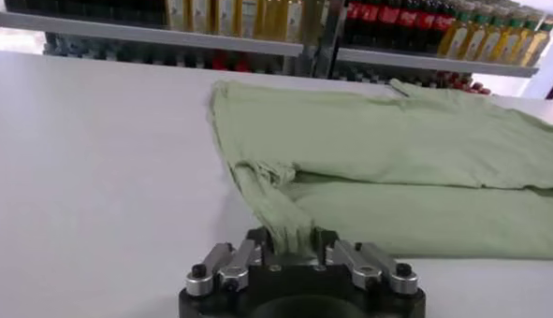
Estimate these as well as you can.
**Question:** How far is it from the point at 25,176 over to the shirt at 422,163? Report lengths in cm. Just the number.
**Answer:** 38.4

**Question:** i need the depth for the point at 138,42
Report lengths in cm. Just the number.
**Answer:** 109.2

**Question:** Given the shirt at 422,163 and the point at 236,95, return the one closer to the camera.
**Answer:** shirt at 422,163

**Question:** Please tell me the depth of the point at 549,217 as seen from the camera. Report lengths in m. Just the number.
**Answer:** 0.302

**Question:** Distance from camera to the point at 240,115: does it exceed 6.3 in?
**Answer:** yes

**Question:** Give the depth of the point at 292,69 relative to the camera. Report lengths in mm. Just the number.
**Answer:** 1166

